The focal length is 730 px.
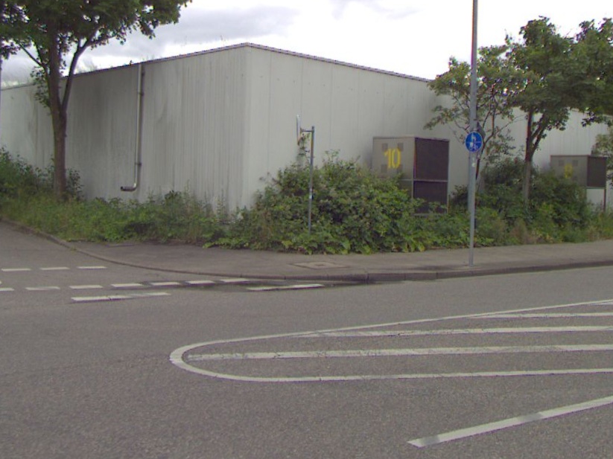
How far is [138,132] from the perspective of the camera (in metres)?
20.6

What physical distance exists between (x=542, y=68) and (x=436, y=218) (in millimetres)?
5928

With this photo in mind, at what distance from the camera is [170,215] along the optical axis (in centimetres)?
1797

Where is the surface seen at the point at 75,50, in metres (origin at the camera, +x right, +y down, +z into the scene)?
(-7.07, -5.27, 21.62)

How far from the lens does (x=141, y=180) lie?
2050 cm

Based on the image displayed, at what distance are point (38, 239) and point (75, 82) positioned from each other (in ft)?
27.5

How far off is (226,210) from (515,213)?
9.32 metres

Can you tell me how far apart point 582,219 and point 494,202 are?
422 cm

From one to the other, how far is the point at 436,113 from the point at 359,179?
5329 millimetres

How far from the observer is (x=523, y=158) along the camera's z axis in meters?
24.2

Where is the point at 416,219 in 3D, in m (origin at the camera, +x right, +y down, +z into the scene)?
(2.87, -0.27, 19.74)

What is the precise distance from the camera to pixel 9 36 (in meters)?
18.4

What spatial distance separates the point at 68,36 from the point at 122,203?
6233 millimetres

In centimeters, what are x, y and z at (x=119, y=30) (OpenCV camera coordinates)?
(-586, -602, 2229)

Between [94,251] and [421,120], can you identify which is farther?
[421,120]

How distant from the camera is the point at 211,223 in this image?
17080 millimetres

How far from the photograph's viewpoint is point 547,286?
40.7 ft

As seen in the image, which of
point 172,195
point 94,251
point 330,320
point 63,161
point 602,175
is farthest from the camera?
point 602,175

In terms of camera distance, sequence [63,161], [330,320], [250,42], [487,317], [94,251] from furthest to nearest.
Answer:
[63,161] → [250,42] → [94,251] → [487,317] → [330,320]

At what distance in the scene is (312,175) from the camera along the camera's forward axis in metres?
18.8

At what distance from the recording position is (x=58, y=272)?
1179 centimetres

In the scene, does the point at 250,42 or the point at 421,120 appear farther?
the point at 421,120

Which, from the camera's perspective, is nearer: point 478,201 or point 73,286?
point 73,286
